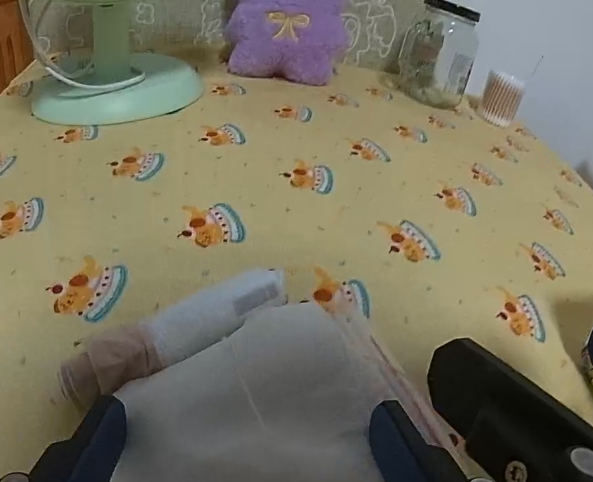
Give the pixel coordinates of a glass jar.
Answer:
[439,51]

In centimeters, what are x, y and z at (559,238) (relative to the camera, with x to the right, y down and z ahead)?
(22.6, -1.0, 29.8)

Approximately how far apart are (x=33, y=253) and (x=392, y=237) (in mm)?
203

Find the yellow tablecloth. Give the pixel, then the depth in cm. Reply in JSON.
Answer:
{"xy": [173, 202], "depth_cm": 23.3}

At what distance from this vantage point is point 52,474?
0.062m

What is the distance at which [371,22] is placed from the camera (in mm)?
515

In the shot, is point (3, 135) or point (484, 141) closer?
point (3, 135)

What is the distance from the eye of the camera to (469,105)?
54.2cm

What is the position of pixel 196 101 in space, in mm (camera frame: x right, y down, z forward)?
(-90, -134, 363)

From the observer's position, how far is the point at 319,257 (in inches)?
8.55

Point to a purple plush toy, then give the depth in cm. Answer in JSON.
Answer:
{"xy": [290, 4], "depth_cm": 39.3}

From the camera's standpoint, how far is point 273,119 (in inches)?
13.80

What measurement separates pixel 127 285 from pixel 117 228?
4.5 centimetres

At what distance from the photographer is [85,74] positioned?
0.319 meters

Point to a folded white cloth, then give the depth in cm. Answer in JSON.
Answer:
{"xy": [254, 429], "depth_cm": 10.3}

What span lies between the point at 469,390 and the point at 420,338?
0.360 ft

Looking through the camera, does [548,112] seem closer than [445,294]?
No

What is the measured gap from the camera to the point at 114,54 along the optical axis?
0.328 m

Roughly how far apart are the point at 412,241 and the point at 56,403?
0.688 feet

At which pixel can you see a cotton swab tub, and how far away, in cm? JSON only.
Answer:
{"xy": [503, 96], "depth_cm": 48.5}

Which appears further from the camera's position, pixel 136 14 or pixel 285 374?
pixel 136 14

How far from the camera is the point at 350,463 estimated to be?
0.325 feet
